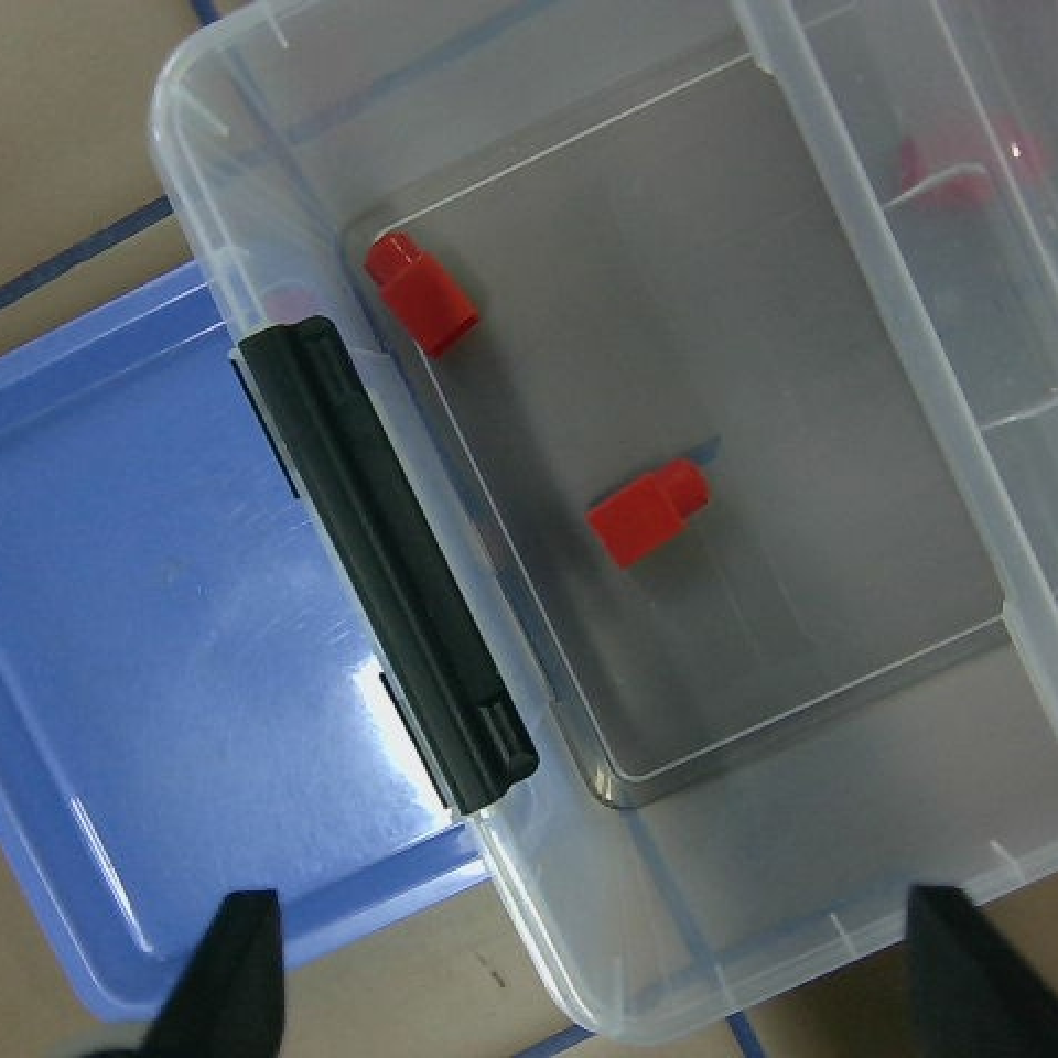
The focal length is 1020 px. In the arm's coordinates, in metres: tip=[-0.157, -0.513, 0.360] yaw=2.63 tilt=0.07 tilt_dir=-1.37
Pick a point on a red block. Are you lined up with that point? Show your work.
Red block: at (642, 516)
Going straight down, the gripper lands at: (576, 608)
Offset right in the image ≈ 0.031 m
Offset up in the image ≈ 0.049 m
Image right, in the arm's axes = (cos(yaw), sin(yaw)) = (cos(2.63), sin(2.63)) = (-0.872, 0.490)
Image up, in the arm's axes = (-sin(yaw), cos(yaw)) = (-0.490, -0.872)
Move = offset right × image right + offset up × image up = 0.031 × (-0.872, 0.490) + 0.049 × (-0.490, -0.872) = (-0.051, -0.028) m
Target = tip + move = (-0.157, -0.513) + (-0.051, -0.028) = (-0.208, -0.541) m
Length of the move = √((-0.051)² + (-0.028)²) = 0.058 m
Lined up (within 0.02 m)? 0.058 ≥ 0.02, so no
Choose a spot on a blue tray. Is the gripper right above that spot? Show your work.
Blue tray: at (124, 618)
Going straight down, the gripper lands at: (576, 608)
Offset right in the image ≈ -0.233 m
Offset up in the image ≈ -0.005 m
Image right, in the arm's axes = (cos(yaw), sin(yaw)) = (cos(2.63), sin(2.63)) = (-0.872, 0.490)
Image up, in the arm's axes = (-sin(yaw), cos(yaw)) = (-0.490, -0.872)
Move = offset right × image right + offset up × image up = -0.233 × (-0.872, 0.490) + (-0.005) × (-0.490, -0.872) = (0.206, -0.110) m
Target = tip + move = (-0.157, -0.513) + (0.206, -0.110) = (0.049, -0.623) m
Length of the move = √(0.206² + (-0.110)²) = 0.234 m
Lined up (within 0.02 m)? 0.234 ≥ 0.02, so no
